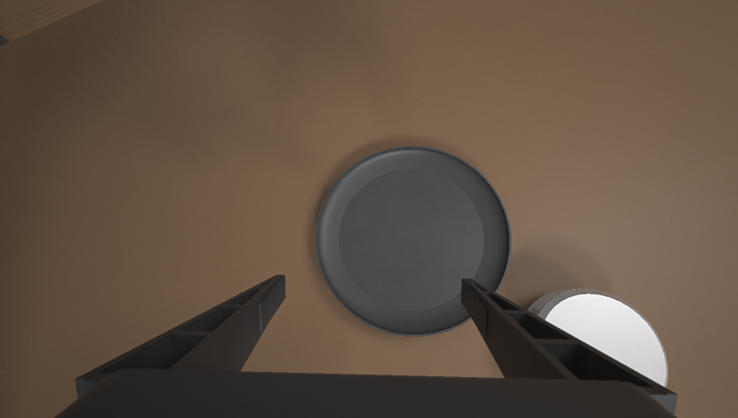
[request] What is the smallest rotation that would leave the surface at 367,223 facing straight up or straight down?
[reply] 0°
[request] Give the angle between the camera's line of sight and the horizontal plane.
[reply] 71°
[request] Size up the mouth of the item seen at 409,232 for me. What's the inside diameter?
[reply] 6.6 in
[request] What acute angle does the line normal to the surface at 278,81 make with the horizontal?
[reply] 90°
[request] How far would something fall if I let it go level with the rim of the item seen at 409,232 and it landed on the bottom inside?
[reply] 0.4 in
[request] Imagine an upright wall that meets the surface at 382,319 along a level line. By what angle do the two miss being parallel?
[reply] 67°
